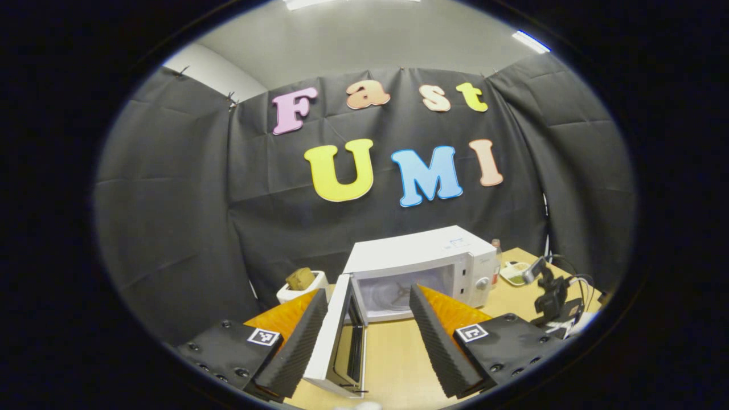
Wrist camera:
What's the length of the vector from point column 270, row 185 to the white tub at column 290, row 294? Tell me briefly.

62 cm

Which is farther from the spot the photo was taken from, the white tub at column 290, row 294 or point column 502, row 265? Tell me briefly.

Farther: point column 502, row 265

How far into the scene is the white oven at column 421, row 262, counting from the camera? Answer in a sentence.

The camera is 44 cm from the white oven at column 421, row 262.

How far is point column 490, row 143 from me, looking through this camera? Answer in a sentence.

It's 88 cm away.

What's the depth to point column 494, row 262? Tell me briefly.

Looks like 40 cm.

Would you say point column 334, row 119 lies more than 40 cm from where the camera is? Yes or no?

Yes.

distance from camera to point column 342, row 288? Answer in a sentence.

I'd say 39 cm.

Say the depth of point column 472, row 188. Tell me briefly.

Roughly 90 cm.

